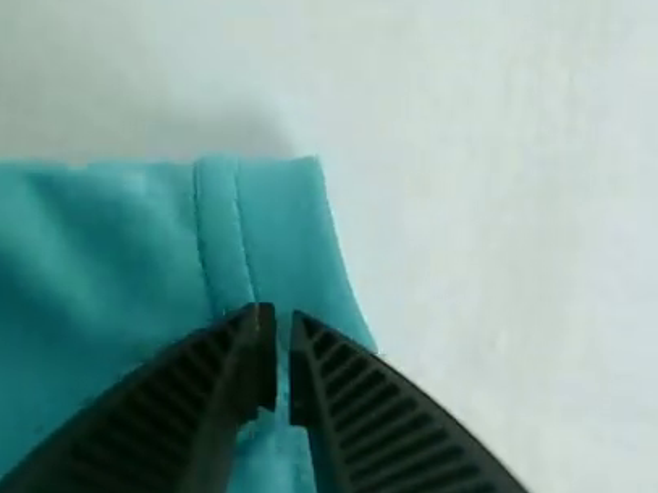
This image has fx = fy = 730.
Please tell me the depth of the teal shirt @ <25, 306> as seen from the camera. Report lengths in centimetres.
The teal shirt @ <25, 306> sits about 14.6cm away.
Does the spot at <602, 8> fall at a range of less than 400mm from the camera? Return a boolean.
True
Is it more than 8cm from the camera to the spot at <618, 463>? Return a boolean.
True
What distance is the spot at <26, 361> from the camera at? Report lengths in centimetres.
About 14.8cm.
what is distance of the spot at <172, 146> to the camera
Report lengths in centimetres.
16.6cm or so.
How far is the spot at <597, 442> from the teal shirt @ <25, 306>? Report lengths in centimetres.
My estimate is 13.5cm.
